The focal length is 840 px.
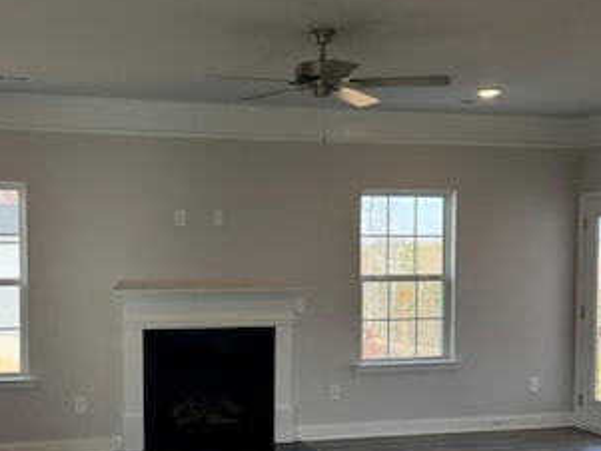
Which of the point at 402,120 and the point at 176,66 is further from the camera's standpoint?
the point at 402,120

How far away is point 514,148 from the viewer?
7.39 meters

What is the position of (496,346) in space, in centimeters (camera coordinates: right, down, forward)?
(166, 105, 730)

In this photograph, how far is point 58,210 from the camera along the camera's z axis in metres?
6.05

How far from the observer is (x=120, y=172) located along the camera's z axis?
6244mm

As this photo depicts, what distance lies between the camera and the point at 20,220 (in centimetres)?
598

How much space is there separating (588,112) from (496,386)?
2.38 m

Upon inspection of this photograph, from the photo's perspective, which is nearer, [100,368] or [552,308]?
[100,368]

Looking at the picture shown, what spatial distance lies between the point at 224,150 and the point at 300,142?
626 mm

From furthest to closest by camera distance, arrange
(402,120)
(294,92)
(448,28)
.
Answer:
1. (402,120)
2. (294,92)
3. (448,28)

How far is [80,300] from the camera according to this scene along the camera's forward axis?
6.07 meters

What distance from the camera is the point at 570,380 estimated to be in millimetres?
7515

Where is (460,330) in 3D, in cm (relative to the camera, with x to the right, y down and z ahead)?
(134, 90, 720)

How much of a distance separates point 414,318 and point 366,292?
495mm

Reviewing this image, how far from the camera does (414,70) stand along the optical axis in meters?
5.44

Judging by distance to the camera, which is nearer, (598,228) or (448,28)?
(448,28)

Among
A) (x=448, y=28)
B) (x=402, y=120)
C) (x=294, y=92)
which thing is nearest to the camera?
(x=448, y=28)

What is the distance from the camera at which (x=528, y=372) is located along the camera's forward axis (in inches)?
291

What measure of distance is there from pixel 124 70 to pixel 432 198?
3080 millimetres

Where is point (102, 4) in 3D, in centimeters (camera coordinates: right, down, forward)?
(-90, -99, 383)

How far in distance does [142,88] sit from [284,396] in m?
2.59

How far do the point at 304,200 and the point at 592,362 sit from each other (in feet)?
9.38

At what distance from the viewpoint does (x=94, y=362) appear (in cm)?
607
